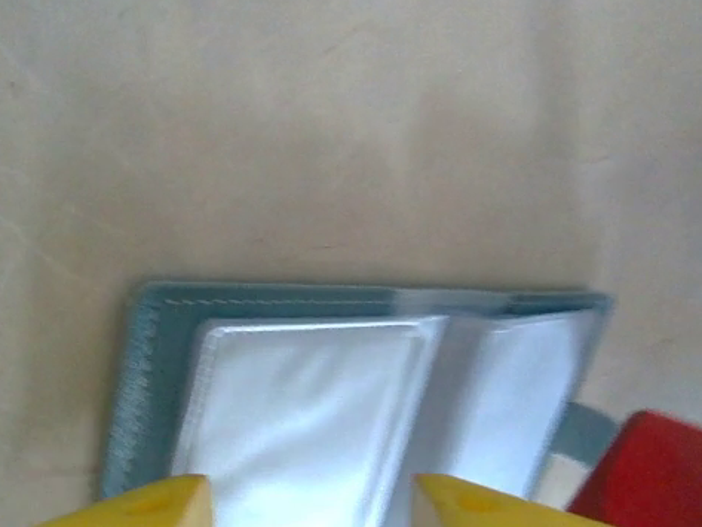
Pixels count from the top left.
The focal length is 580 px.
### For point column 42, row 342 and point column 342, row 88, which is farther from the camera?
Point column 342, row 88

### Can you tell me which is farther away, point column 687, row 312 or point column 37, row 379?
Point column 687, row 312

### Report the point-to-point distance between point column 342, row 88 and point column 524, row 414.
Approximately 11.6 cm

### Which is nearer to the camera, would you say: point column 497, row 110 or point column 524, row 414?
Point column 497, row 110

